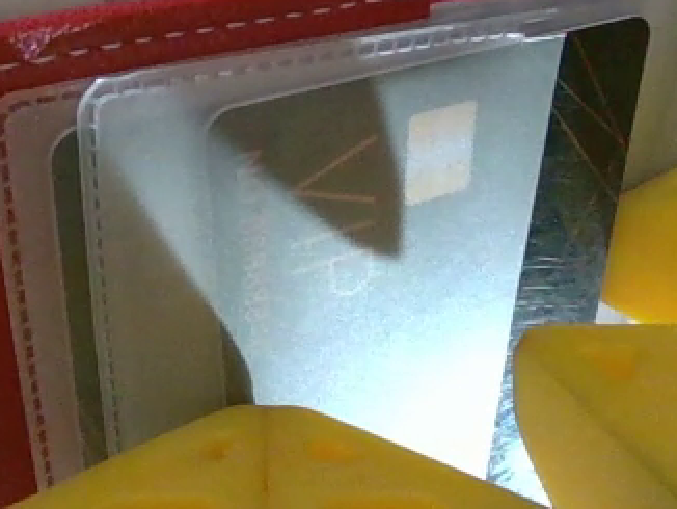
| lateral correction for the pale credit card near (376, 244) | right |
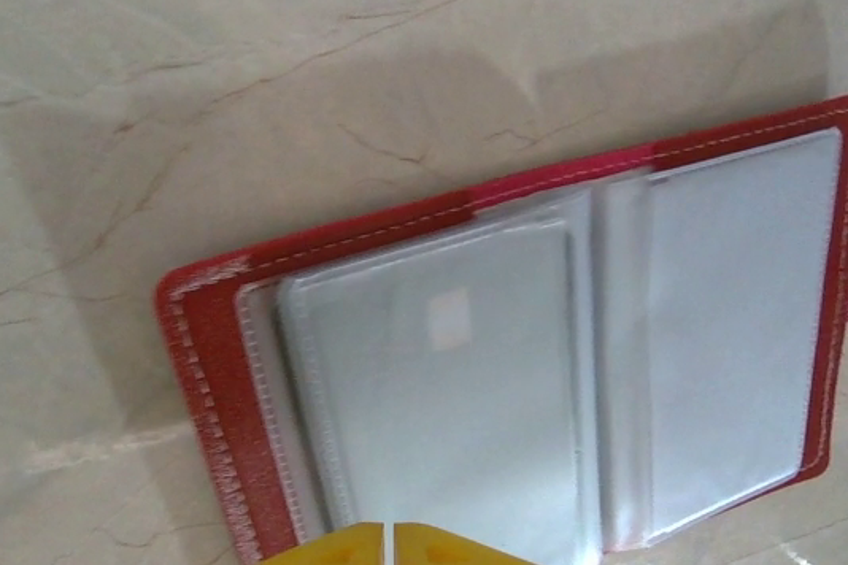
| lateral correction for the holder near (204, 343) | left |
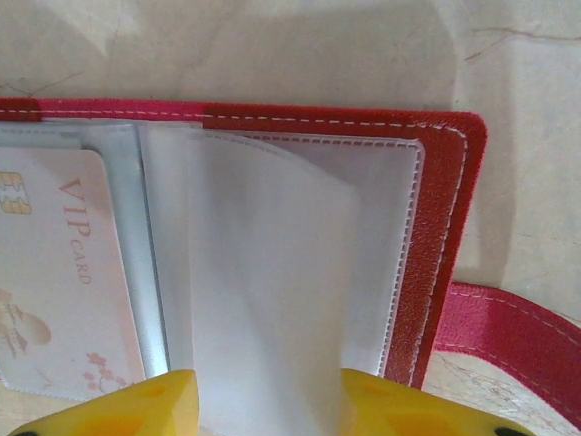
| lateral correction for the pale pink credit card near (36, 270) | left |
